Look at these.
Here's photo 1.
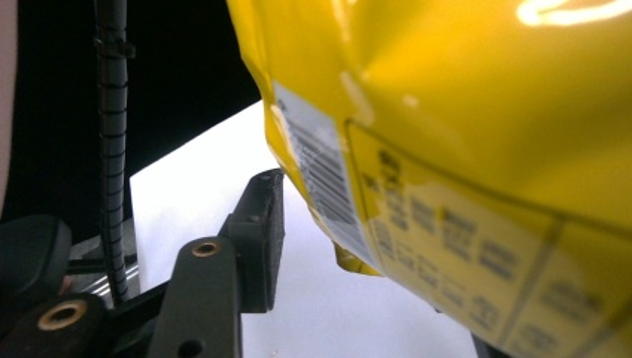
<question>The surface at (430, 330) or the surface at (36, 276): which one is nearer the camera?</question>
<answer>The surface at (430, 330)</answer>
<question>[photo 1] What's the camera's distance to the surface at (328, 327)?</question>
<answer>17.6 centimetres</answer>
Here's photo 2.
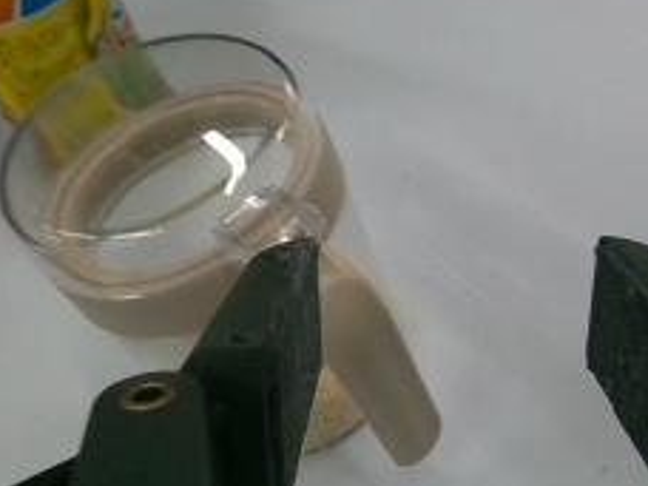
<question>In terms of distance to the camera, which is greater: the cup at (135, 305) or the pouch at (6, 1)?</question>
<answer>The pouch</answer>
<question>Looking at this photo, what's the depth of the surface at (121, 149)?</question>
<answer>18.7 centimetres</answer>
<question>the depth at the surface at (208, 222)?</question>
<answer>14.4 centimetres</answer>
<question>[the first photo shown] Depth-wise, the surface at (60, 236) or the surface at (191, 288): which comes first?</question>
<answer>The surface at (191, 288)</answer>
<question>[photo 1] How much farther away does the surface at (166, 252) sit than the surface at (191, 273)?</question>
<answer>18.1 centimetres</answer>
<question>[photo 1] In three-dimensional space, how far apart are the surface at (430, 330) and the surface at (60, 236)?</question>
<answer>24.9 centimetres</answer>
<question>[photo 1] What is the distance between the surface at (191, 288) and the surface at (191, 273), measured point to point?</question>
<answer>0.5 centimetres</answer>
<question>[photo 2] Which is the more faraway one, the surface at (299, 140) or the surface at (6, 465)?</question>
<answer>The surface at (6, 465)</answer>
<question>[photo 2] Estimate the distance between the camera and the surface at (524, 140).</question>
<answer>26.5 centimetres</answer>
